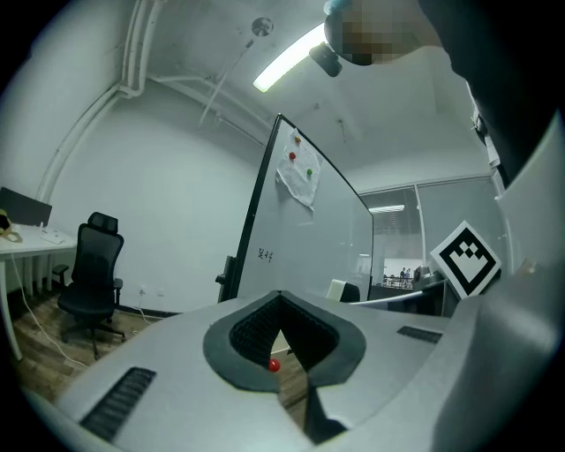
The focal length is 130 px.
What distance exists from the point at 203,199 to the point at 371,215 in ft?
6.99

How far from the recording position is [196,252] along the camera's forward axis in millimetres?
1666

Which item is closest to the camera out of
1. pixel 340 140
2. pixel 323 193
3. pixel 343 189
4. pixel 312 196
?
pixel 312 196

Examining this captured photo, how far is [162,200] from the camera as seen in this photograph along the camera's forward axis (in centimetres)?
140.8

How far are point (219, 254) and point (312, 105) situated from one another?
2.99 m

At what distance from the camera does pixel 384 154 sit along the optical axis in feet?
6.12

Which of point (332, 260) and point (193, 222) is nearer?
point (332, 260)

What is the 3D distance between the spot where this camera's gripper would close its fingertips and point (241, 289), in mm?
244

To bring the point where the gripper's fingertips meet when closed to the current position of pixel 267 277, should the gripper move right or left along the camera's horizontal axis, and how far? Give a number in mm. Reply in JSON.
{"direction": "left", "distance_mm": 44}

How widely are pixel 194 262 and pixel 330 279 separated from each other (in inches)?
70.97

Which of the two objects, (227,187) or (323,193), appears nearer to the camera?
(323,193)

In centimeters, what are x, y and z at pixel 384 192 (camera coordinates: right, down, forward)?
(160.9, -53.4, 173.1)

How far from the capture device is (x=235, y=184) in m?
2.13

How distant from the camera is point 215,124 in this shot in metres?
1.93

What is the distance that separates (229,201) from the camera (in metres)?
2.05

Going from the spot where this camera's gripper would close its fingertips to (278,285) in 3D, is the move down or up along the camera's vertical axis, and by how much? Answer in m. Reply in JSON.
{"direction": "down", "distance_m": 0.124}

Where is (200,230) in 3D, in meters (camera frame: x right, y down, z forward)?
(-1.144, 0.066, 1.735)

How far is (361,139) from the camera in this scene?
2196mm

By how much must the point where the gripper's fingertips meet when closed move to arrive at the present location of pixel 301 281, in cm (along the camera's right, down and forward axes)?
(6.4, 13.9, 33.2)

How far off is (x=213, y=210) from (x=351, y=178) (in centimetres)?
242.5

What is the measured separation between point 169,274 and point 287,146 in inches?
78.39

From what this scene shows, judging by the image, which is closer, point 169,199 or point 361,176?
point 169,199

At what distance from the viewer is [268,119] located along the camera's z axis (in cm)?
220.9

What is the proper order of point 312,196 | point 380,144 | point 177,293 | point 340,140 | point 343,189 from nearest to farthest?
point 312,196 < point 343,189 < point 177,293 < point 380,144 < point 340,140

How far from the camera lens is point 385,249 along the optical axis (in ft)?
5.12

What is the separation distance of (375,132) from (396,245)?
87.94 inches

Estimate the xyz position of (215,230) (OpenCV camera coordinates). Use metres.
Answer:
(-0.974, 0.069, 1.875)
